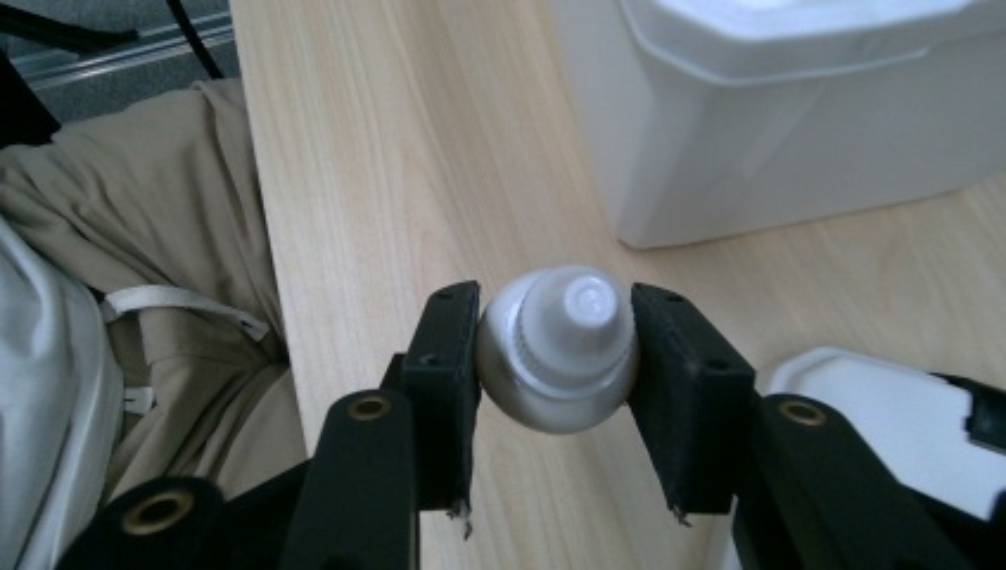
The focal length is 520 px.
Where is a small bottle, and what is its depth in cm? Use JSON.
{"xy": [556, 352], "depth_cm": 8.2}
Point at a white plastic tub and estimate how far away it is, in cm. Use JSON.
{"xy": [777, 112], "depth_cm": 12.5}
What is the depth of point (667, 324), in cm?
8.5
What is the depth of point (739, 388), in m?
0.071
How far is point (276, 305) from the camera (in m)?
0.345
